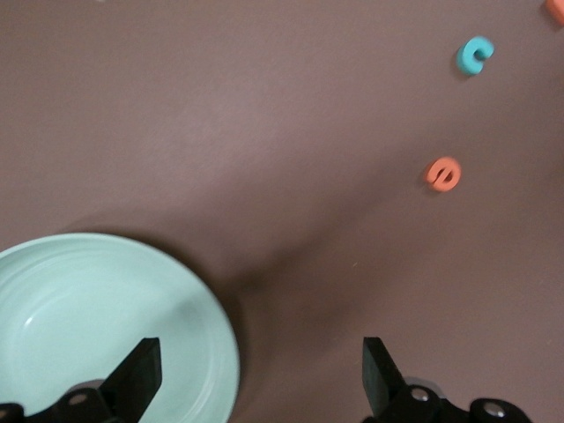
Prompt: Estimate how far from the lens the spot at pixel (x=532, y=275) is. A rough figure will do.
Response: 29 centimeters

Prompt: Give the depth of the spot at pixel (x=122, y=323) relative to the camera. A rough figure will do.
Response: 25 centimeters

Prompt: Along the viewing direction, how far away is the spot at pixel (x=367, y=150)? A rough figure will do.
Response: 26 centimeters

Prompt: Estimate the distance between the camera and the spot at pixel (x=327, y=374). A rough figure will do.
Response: 28 centimeters

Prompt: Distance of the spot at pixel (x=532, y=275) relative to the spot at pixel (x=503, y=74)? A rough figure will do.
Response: 17 centimeters

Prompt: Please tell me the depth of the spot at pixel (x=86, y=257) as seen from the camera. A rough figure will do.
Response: 23 centimeters

